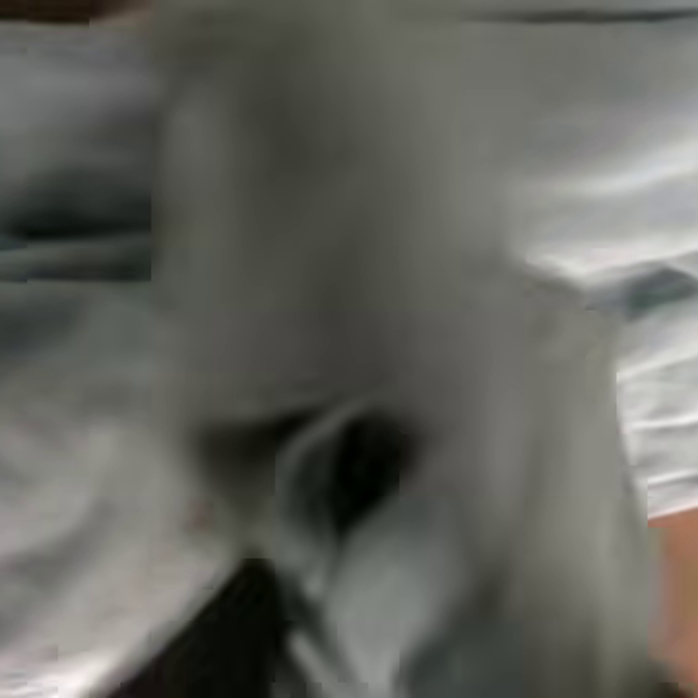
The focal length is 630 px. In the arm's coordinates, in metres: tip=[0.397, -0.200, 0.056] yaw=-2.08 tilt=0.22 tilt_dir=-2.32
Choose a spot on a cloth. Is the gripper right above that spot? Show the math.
Cloth: pixel (361, 293)
Spot straight below the gripper: (393, 572)
Offset right in the picture: about 0.002 m
Offset up in the picture: about 0.031 m
Picture right, in the arm's axes = (cos(yaw), sin(yaw)) = (cos(-2.08), sin(-2.08)) = (-0.487, -0.873)
Picture up, in the arm's axes = (-sin(yaw), cos(yaw)) = (0.873, -0.487)
Move = offset right * picture right + offset up * picture up = 0.002 * (-0.487, -0.873) + 0.031 * (0.873, -0.487) = (0.026, -0.017) m
Goal = tip + move = (0.397, -0.200) + (0.026, -0.017) = (0.423, -0.217) m
Distance to move = sqrt(0.026^2 + (-0.017)^2) = 0.031 m
Lined up (within 0.02 m)? 0.031 >= 0.02, so no
